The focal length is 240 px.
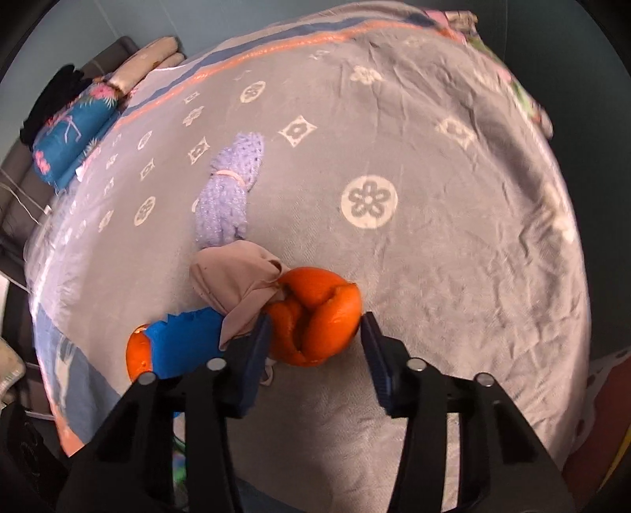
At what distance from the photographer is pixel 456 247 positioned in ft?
0.459

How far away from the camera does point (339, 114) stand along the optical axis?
0.222 metres

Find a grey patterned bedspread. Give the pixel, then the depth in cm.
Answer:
[433,236], 14.8 cm

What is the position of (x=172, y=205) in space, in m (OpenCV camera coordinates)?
(-0.171, -0.061, 0.247)

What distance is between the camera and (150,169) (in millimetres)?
312

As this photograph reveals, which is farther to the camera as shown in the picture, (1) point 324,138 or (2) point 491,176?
(1) point 324,138

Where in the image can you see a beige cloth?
(232,284)

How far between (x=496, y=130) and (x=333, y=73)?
212mm

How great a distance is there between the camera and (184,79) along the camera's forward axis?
0.473m

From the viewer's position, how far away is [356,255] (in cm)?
16.0

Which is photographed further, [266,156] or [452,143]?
[266,156]

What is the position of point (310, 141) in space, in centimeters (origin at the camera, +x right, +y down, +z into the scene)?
(-0.7, -11.2, 21.9)

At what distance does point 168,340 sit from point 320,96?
0.937 feet

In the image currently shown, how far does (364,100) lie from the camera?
0.719ft

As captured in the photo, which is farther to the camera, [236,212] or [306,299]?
[236,212]

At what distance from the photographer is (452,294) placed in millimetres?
129

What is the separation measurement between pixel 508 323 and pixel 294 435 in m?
0.145

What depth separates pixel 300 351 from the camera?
0.374ft

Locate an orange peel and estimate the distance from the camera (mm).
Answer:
[316, 315], 111 mm

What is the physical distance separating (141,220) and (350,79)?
1.060 feet
